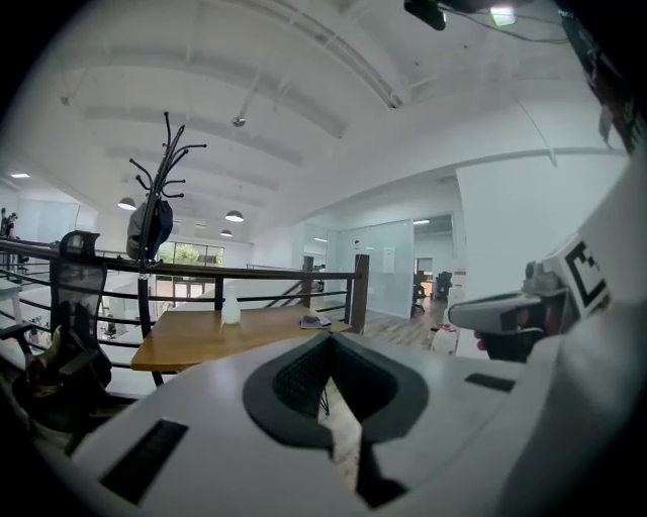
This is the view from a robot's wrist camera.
Give me the range from the camera to the pot at [230, 307]. In m, please.
Answer: ~0.73 m.
Where along the depth axis is pixel [211, 211], counting from the camera, in m?
Answer: ~5.53 m.
I'd like to know which is nearer the camera: pixel [378, 317] or pixel [394, 339].
Answer: Pixel [394, 339].
If you stretched a string from pixel [279, 196] straight to the pot at [230, 307], how long would it be, in m?
Answer: ~4.54 m.
10 m — is pixel [422, 256] closer than that to the camera? Write 1 for yes and 0 for no.
Answer: 1
How much further from the camera does pixel [293, 133] appear to be than pixel [394, 122], in m?
Answer: ~1.02 m.
How far into the scene is pixel [279, 196], counting from the camera, in m?
Answer: ~4.56 m.
Pixel [378, 317] from pixel [211, 211], distance, in m?
Answer: ~7.36 m.
